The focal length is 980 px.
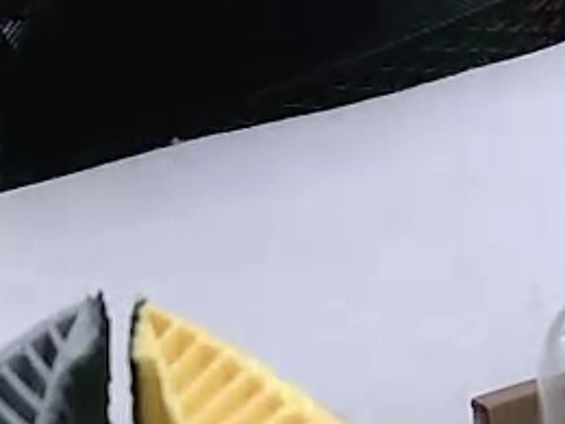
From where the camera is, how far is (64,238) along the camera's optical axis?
1.291ft

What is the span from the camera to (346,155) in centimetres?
41.6

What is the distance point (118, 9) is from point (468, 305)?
1.052 feet

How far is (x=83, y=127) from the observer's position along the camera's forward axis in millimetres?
631

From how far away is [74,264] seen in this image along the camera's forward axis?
380 mm

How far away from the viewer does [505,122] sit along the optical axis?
418 millimetres

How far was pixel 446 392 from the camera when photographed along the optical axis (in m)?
0.31

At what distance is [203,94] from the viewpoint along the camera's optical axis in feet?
2.06

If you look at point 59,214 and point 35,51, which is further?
point 35,51

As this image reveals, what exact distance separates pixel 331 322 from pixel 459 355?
0.143ft

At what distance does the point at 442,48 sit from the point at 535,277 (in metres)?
0.32

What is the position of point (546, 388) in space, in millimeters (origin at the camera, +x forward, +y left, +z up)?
(197, -50, -33)

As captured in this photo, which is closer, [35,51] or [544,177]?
[544,177]

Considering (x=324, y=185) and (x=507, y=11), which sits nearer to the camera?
(x=324, y=185)

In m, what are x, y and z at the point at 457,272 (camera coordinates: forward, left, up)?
(0.351, -0.060, -0.021)

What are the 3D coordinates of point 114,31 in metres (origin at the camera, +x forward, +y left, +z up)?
(0.582, 0.102, 0.109)

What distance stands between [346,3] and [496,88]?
0.630 feet

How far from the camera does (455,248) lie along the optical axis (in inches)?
14.22

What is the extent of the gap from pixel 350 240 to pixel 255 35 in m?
0.27

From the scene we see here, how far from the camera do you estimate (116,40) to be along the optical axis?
58.8 cm

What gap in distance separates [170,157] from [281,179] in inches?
2.19
